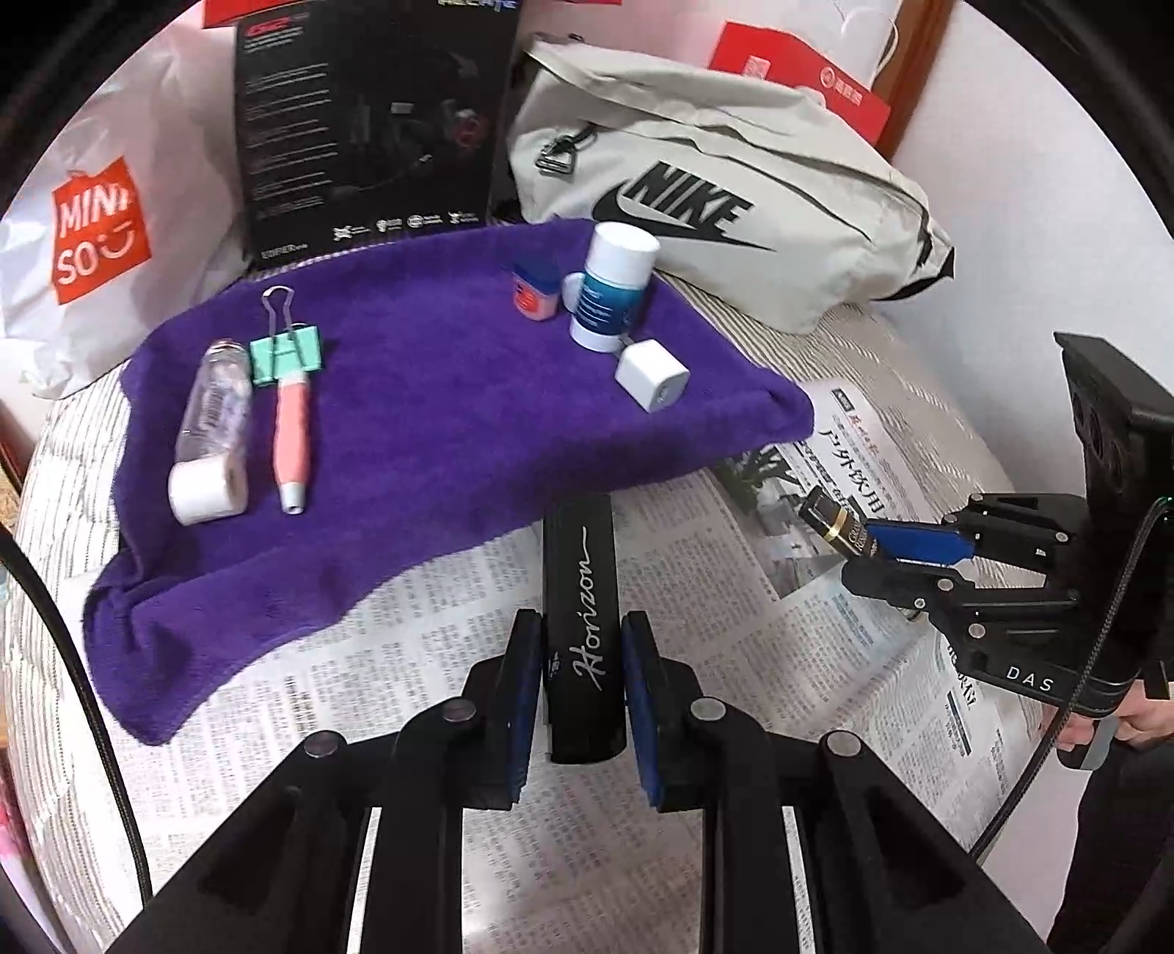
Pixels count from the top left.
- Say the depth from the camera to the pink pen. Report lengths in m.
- 0.178m.
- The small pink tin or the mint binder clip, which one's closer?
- The mint binder clip.
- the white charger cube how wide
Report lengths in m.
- 0.040m.
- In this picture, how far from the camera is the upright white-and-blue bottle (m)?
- 0.223m.
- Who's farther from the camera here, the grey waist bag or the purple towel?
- The grey waist bag.
